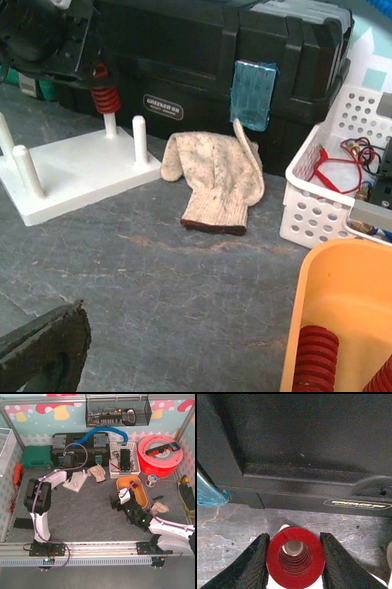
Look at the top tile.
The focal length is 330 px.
Would the gripper have to move left or right to meet the peg board at [73, 167]?
=> left
I need to line up with the orange bin at [337, 264]. How far sideways, in inches? Leave out the unit. Count right as positive.
=> 3.2
Need depth of the orange bin at [337, 264] from the camera. Answer in inches. Leave out the unit.
=> 10.6
